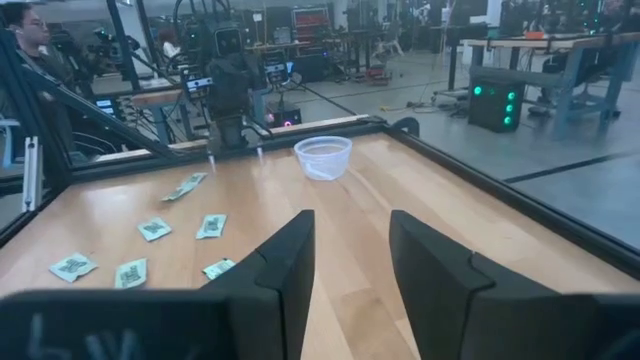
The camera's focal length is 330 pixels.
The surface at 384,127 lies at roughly 81.9 cm from the camera.
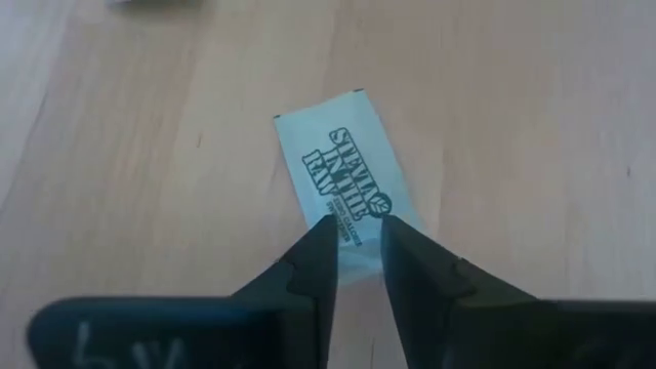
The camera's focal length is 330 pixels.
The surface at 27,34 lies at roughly 12.0 cm from the camera.
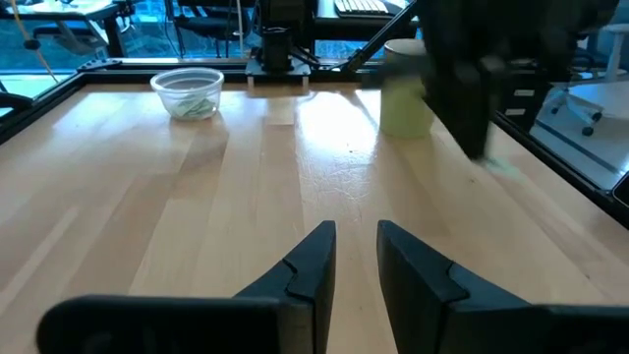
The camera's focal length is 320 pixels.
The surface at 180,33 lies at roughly 267.2 cm from the camera.
